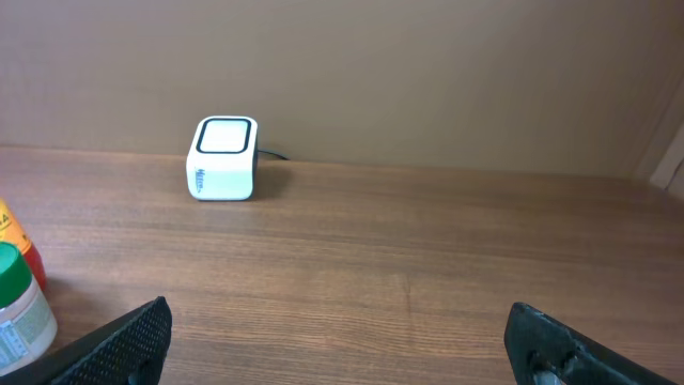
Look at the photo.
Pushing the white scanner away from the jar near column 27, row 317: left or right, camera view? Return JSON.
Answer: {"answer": "right"}
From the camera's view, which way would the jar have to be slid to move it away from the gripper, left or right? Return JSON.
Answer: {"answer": "left"}
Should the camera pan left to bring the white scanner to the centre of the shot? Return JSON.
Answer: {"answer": "yes"}
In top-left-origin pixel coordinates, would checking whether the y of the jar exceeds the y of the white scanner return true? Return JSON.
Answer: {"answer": "yes"}
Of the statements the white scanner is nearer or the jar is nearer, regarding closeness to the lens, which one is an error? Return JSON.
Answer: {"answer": "the white scanner is nearer"}
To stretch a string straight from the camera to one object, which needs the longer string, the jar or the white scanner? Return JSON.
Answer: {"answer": "the white scanner"}
